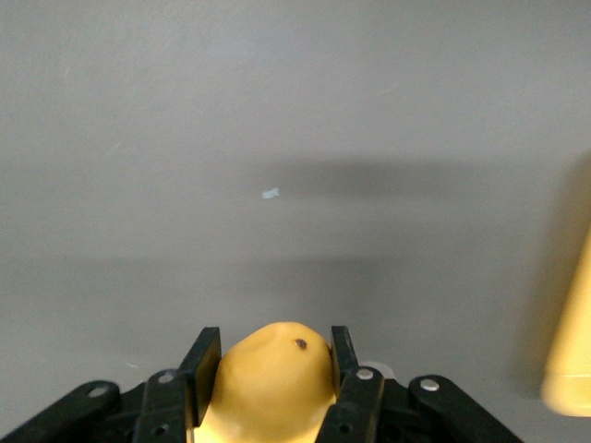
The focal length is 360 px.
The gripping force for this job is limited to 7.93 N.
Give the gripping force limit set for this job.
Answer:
7.93 N
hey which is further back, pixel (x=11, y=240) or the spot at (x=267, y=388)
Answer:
pixel (x=11, y=240)
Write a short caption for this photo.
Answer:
A black two-fingered gripper holds a rounded yellow object against a grey surface.
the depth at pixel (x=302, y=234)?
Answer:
roughly 30 cm
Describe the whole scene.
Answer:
Two black gripper fingers at the bottom of the view close around a rounded yellow object with a small dark spot near its top. Behind it is a plain grey surface with soft shadows and a tiny pale blue fleck. Part of another yellow object shows at the right edge.
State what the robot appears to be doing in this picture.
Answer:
The gripper seems to be holding or grasping a rounded yellow object.
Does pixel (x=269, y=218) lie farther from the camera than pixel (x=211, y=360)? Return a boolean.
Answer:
true
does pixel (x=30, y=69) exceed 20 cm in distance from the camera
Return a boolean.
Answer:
true
